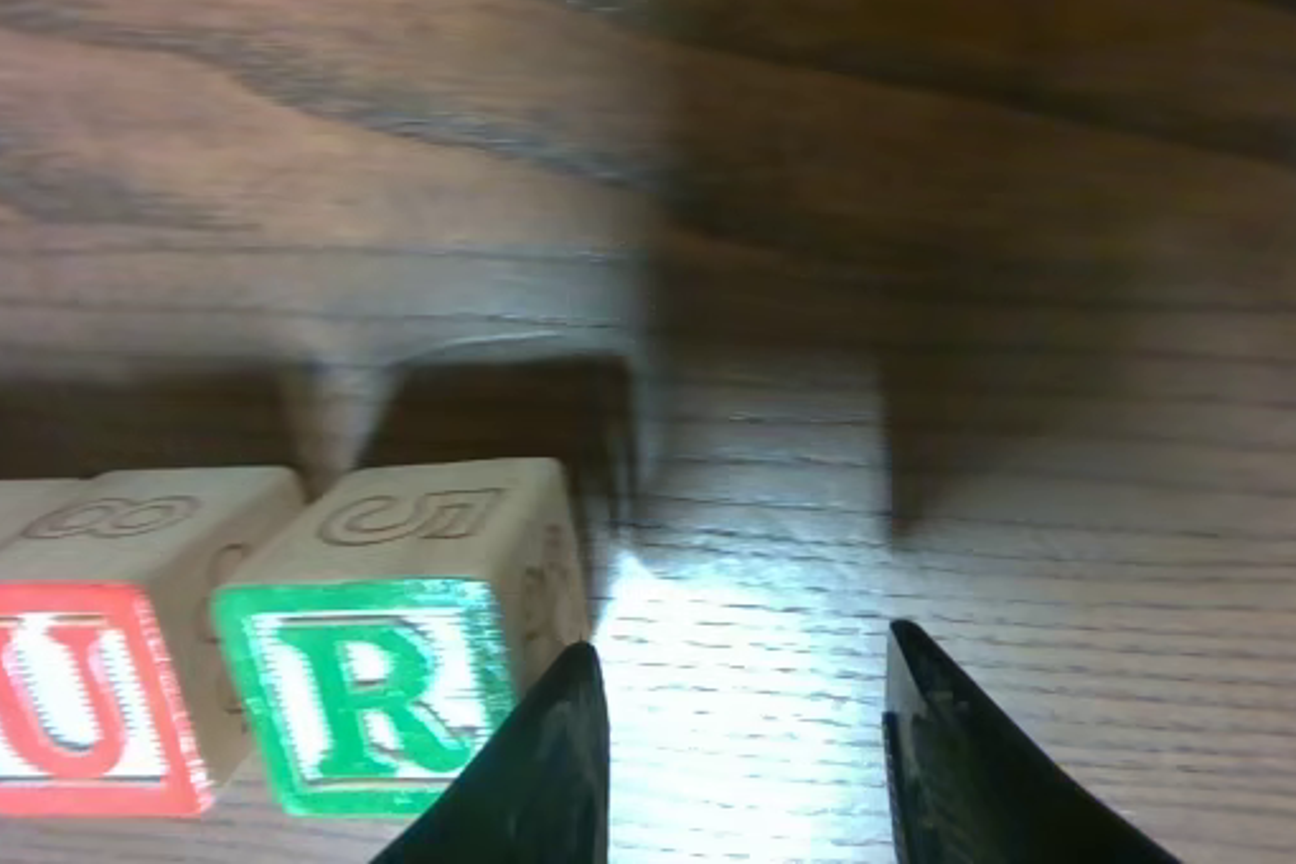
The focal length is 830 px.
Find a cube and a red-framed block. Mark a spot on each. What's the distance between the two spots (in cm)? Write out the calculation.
Cube: pixel (405, 611), depth ≈ 8.4 cm
Red-framed block: pixel (59, 715), depth ≈ 8.9 cm
Difference across the image ≈ 4.2 cm
Depth difference = 8.9 - 8.4 = 0.5 cm
Straight-line distance = sqrt(difference across the image^2 + depth difference^2) = sqrt(4.2^2 + 0.5^2) = 4.2 cm
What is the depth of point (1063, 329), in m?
0.099
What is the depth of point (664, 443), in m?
0.106
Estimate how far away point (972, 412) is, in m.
0.103
